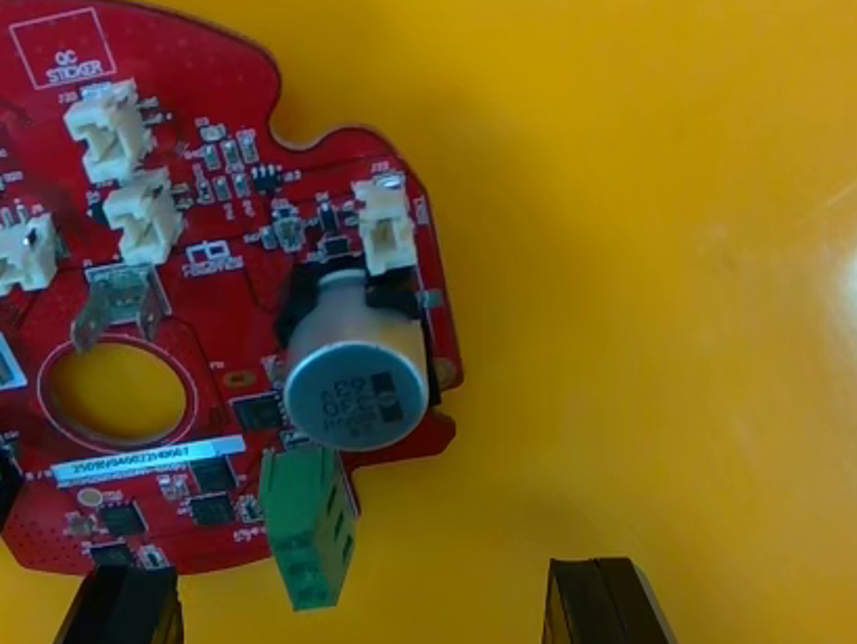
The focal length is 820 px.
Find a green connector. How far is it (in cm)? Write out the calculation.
Location: (308, 509)
Edges: (294, 450), (328, 605)
Size in the image = sqrt((328 - 294)**2 + (605 - 450)**2) = 159 px
Physical size ~ 2.0 cm
Distance = focal length * physical size / size in the image = 820 * 2.0 / 159 = 10.3 cm
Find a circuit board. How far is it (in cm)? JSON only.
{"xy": [184, 216], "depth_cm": 9.5}
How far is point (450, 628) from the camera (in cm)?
13.3
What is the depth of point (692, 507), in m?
0.12
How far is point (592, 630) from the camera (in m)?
0.09
